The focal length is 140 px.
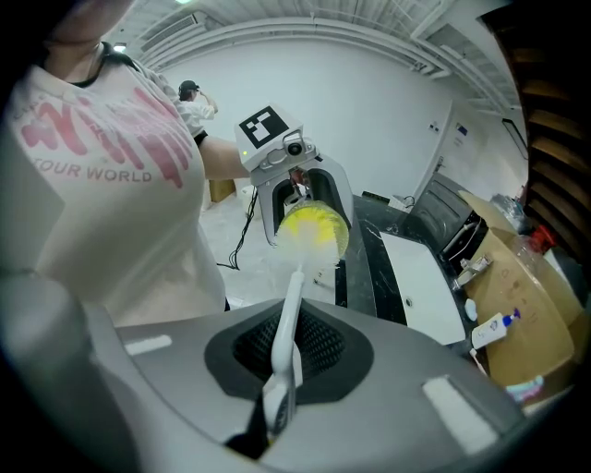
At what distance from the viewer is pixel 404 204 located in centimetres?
120.1

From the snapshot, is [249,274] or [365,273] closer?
[365,273]

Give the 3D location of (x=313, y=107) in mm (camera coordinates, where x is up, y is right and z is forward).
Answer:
(1778, 250, 1594)

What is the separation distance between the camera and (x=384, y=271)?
35.2cm

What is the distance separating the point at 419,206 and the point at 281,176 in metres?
1.288

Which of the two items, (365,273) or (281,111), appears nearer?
(281,111)

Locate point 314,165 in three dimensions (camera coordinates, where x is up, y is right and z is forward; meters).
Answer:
(0.088, 0.024, 0.174)

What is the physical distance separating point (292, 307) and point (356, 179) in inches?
93.04

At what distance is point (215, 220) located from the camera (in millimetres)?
1623

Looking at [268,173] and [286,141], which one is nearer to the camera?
[286,141]

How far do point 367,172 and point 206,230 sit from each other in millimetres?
2404

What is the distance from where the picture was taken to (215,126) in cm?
184.7

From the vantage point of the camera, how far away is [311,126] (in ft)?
5.749

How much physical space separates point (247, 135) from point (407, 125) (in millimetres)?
2534

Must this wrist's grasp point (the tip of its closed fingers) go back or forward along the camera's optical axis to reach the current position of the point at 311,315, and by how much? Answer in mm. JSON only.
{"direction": "back", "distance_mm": 22}

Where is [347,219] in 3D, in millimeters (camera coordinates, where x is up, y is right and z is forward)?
(14, 58, 152)

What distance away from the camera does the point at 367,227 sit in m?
0.508

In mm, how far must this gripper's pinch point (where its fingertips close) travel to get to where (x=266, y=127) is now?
199

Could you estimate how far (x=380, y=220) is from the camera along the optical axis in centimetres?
57.7

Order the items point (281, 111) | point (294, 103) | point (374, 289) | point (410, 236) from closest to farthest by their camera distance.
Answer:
point (281, 111)
point (374, 289)
point (410, 236)
point (294, 103)

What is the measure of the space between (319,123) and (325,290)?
2.174m

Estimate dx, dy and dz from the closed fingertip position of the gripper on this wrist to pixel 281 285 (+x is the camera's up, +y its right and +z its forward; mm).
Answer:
(-413, -121, 1037)

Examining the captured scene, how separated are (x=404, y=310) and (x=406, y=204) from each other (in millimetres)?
1374

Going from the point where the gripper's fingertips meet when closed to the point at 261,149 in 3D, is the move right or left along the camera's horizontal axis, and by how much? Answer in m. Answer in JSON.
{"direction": "left", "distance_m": 0.036}

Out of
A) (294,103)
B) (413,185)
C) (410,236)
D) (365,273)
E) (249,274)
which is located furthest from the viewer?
(413,185)

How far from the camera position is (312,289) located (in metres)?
1.184

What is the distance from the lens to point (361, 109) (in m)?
1.468
